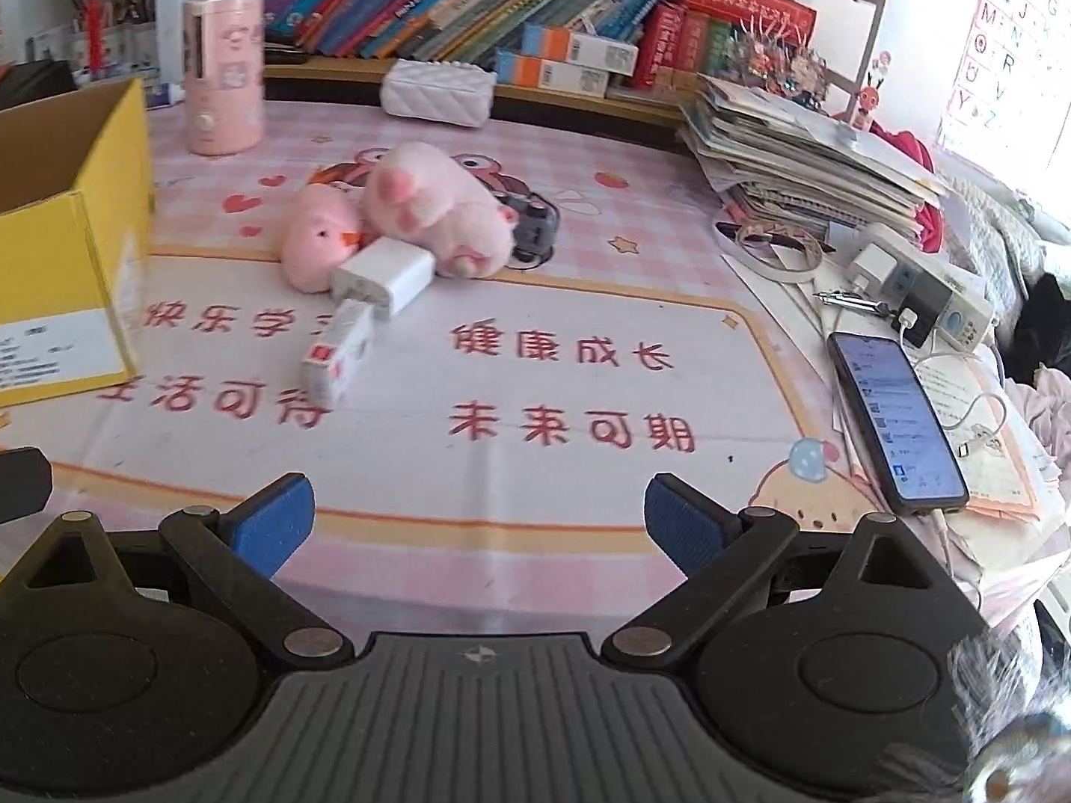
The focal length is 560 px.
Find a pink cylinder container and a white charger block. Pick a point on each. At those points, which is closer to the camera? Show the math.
Pink cylinder container: at (226, 75), depth ≈ 44.0 cm
White charger block: at (385, 277), depth ≈ 32.1 cm
Compare the depths: 32.1 < 44.0
Answer: white charger block
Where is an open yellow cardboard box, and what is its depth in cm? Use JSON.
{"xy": [26, 269], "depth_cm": 19.6}
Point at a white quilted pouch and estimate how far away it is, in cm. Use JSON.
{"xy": [437, 90], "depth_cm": 56.2}
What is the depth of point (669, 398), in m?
0.312
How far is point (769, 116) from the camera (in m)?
0.450
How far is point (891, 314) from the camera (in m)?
0.401
